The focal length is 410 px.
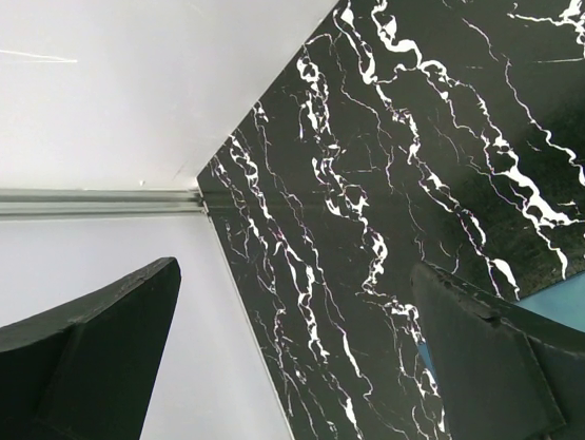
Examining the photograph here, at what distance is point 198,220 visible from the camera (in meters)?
0.70

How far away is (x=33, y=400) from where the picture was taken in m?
0.07

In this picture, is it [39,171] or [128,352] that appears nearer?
[128,352]

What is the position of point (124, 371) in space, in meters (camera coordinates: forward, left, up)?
(0.107, 0.043, -0.039)

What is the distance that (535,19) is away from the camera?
0.32 metres

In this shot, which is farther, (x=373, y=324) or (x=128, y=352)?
(x=373, y=324)

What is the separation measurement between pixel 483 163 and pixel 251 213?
1.050ft

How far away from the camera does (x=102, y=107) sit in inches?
18.01

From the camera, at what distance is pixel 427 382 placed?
0.40 metres

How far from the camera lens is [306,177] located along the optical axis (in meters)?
0.50

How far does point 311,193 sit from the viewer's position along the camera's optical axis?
19.67 inches

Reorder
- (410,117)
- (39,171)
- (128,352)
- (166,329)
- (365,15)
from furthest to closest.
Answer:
(39,171)
(365,15)
(410,117)
(166,329)
(128,352)

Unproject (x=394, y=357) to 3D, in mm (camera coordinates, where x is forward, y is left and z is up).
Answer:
(425, -106, -142)

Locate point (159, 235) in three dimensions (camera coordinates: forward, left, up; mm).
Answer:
(644, 207, -25)

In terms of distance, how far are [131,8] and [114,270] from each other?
344mm

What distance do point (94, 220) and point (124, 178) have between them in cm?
7.2

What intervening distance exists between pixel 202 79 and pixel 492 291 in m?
0.38

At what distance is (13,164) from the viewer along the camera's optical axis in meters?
0.48

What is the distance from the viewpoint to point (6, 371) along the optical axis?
0.211ft

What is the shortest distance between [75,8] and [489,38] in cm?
35.6

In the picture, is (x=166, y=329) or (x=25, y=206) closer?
(x=166, y=329)

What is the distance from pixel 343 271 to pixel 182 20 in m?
0.31

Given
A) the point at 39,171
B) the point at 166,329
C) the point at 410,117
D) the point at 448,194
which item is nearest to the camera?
the point at 166,329
